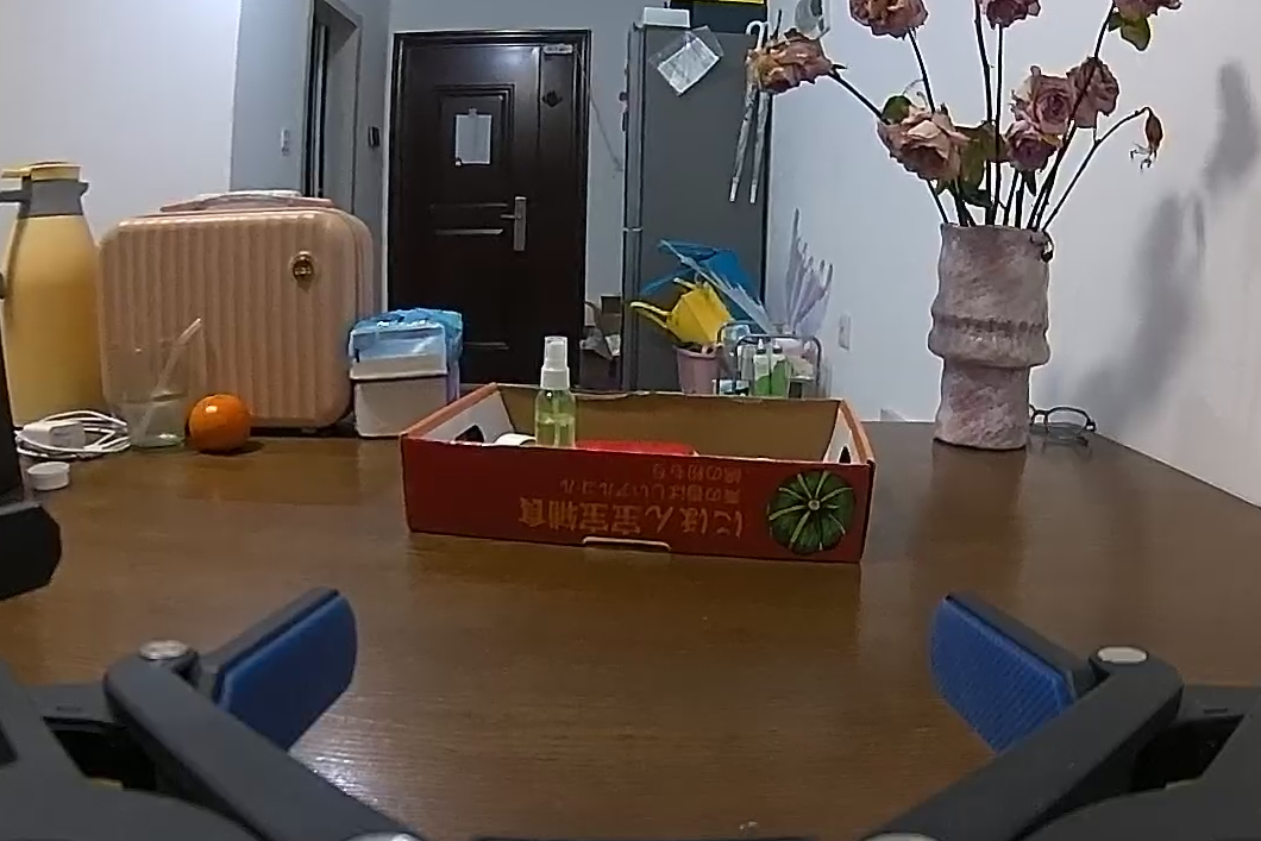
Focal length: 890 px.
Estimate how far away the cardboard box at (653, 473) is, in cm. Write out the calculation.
Physical size: about 32.4 cm
Opposite edges: (401, 462), (874, 484)
Size in the image = sqrt((874 - 401)^2 + (484 - 462)^2) = 474 px
Distance = focal length * physical size / size in the image = 890 * 32.4 / 474 = 60.8 cm
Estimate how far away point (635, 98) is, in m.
3.343
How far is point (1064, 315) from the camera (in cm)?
111.2
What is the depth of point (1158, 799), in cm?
5.7
